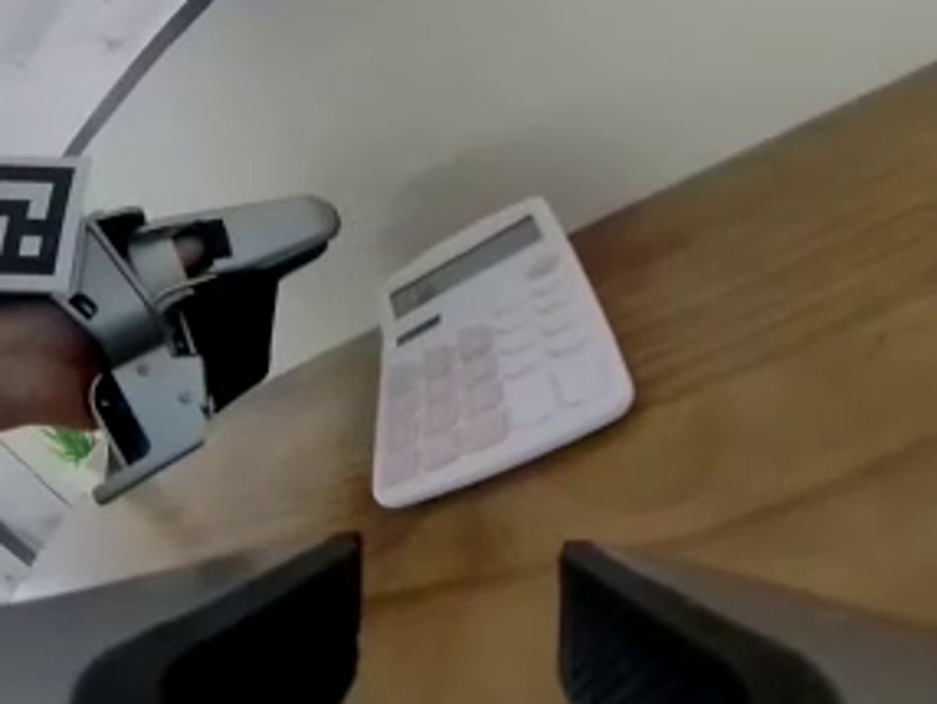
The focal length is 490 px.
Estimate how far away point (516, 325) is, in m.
0.229
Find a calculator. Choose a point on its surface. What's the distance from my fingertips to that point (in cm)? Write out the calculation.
Where the fingertips would meet: at (431, 526), depth ≈ 10.7 cm
Calculator: at (493, 348), depth ≈ 22.9 cm
Forward = object depth − fingertip depth = 22.9 − 10.7 = 12.2 cm
Right of the fingertips ≈ 2.1 cm
Down from the fingertips ≈ -2.7 cm
Straight-line distance = √(forward² + right² + down²) = √(12.2² + 2.1² + (-2.7)²) = 12.7 cm
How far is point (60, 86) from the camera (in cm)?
43.1
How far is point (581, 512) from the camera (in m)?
0.156
